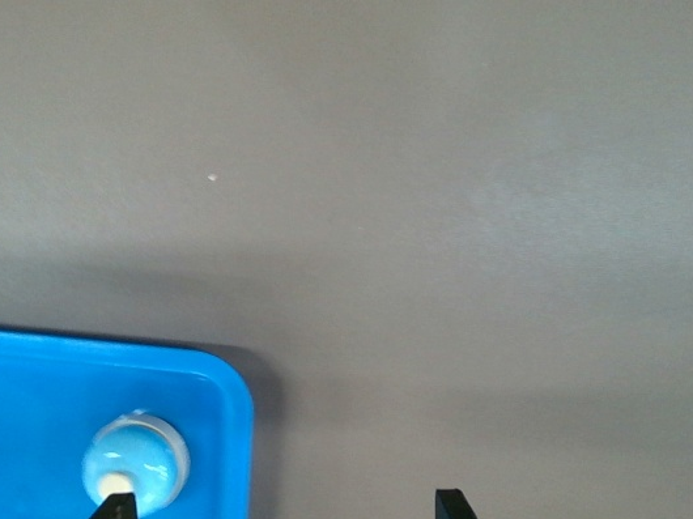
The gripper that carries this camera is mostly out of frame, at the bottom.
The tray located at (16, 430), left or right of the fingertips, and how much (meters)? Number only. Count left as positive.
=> 0.20
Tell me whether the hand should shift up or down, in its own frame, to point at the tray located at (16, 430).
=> down
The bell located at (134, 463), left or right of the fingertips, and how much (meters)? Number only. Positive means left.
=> 0.10
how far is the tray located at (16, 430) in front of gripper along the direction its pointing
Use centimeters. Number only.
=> 18
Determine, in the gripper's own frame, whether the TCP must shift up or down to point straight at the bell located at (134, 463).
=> down
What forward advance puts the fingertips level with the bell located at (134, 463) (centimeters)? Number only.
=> 14
